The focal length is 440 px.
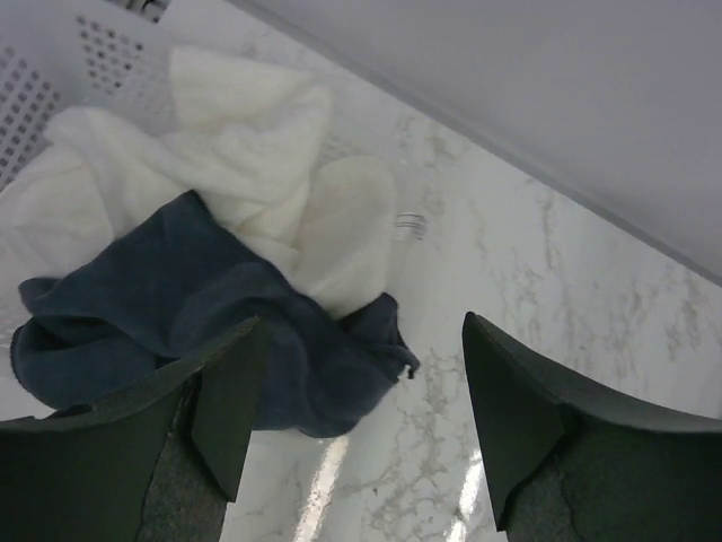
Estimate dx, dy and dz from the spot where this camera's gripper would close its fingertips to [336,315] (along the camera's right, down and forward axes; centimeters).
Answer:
(-2.3, 1.5, 20.0)

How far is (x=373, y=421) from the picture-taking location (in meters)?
0.456

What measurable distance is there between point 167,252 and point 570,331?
1.531 ft

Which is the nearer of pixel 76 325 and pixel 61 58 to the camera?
pixel 76 325

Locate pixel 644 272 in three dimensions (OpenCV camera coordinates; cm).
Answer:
(37.8, 0.0, 59.8)

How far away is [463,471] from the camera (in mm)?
481

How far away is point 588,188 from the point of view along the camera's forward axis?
1.867 feet

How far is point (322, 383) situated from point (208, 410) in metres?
0.233

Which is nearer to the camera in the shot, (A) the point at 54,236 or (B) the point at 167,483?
(B) the point at 167,483

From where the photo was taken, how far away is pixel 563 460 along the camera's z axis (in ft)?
0.242

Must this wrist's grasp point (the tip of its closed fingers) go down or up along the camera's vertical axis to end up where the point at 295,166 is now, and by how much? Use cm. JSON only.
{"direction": "up", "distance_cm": 9.6}

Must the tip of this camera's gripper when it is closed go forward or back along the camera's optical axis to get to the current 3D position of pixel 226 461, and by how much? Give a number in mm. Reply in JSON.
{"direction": "back", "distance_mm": 42}

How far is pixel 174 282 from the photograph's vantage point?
0.990ft

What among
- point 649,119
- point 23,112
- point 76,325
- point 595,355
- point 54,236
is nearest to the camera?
point 76,325

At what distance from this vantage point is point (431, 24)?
0.419 m

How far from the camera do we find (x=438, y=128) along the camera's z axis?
521 mm

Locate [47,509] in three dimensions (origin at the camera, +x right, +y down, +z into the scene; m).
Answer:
(-0.039, 0.029, 0.053)

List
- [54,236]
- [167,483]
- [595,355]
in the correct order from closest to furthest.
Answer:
[167,483] < [54,236] < [595,355]

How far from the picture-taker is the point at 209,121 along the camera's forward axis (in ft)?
1.083

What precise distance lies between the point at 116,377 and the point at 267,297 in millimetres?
105

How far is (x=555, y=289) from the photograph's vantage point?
0.547 metres

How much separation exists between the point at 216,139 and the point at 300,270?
114 mm

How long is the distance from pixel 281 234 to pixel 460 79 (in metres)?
0.272

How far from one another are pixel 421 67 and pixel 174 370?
1.524 feet

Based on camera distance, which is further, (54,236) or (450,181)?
(450,181)

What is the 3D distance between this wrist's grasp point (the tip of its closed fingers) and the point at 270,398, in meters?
0.183

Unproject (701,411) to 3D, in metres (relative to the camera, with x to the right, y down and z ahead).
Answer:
(0.459, 0.191, 0.601)
